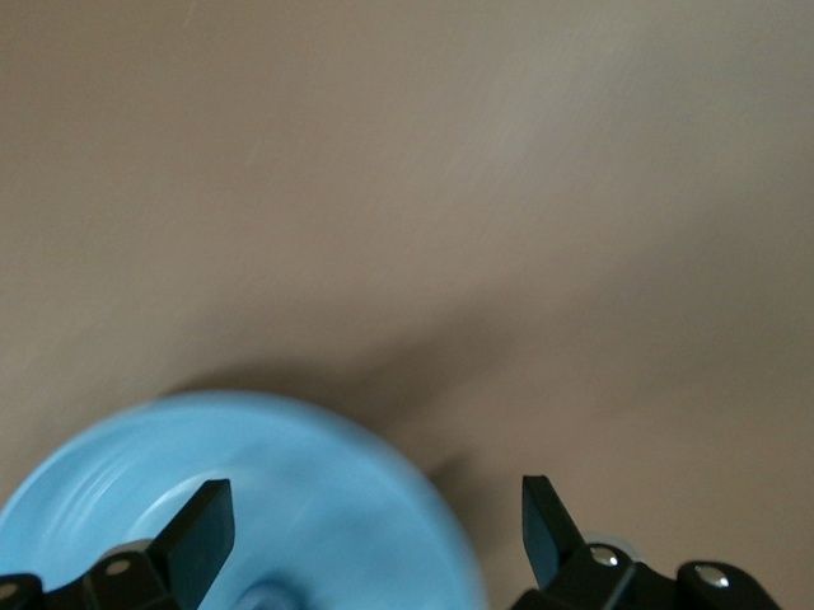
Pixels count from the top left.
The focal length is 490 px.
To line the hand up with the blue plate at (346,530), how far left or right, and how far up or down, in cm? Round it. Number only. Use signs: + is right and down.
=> -1, 4
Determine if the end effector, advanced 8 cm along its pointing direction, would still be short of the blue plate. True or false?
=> False
